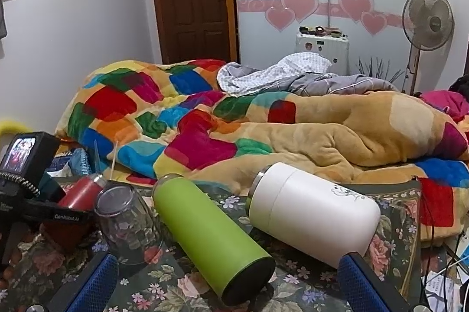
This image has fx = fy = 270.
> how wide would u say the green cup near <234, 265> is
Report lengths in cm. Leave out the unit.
6.0
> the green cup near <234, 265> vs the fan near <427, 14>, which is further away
fan
